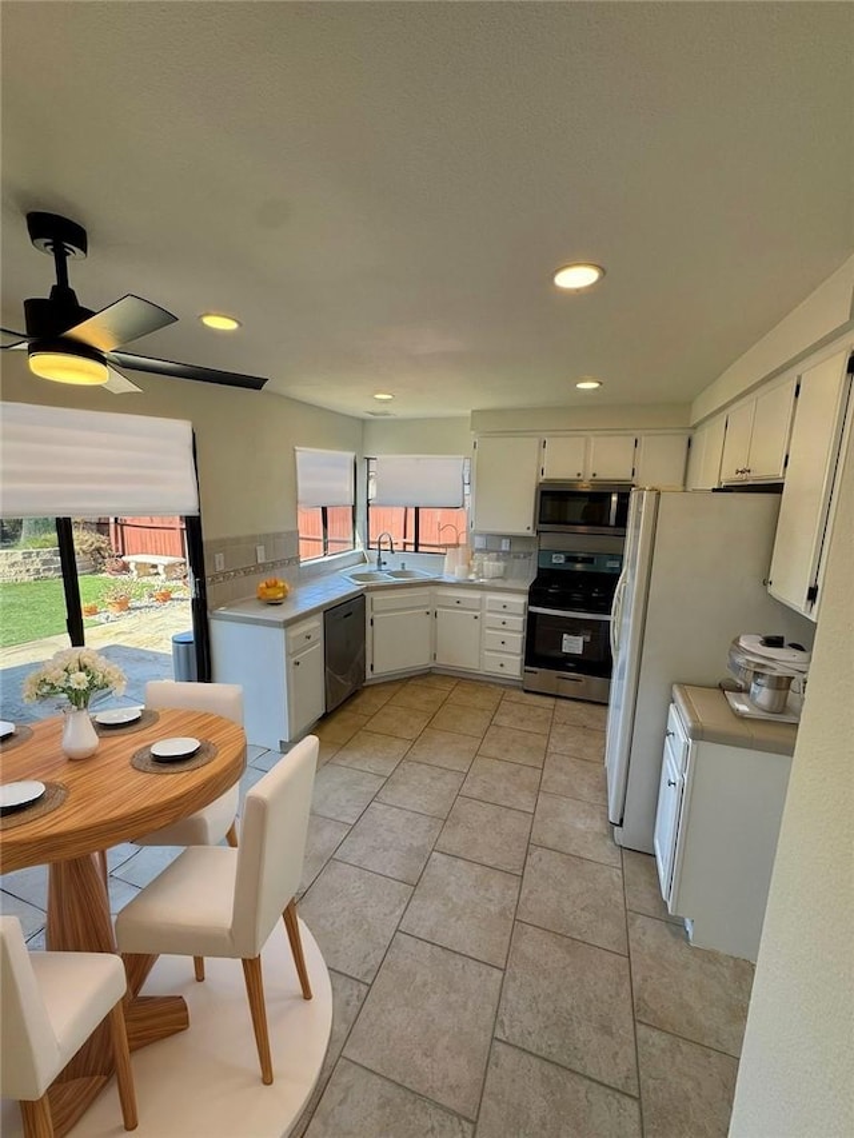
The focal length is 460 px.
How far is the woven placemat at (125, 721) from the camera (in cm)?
179.2
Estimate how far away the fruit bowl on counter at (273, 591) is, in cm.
326.2
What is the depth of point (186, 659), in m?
3.143
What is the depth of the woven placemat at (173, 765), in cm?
155.7
